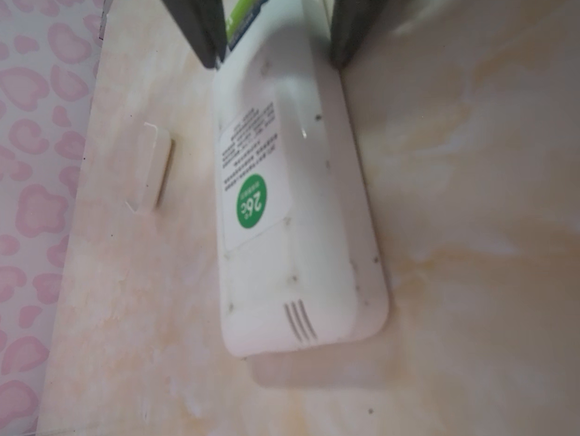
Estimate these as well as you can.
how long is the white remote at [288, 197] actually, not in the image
roughly 100 mm
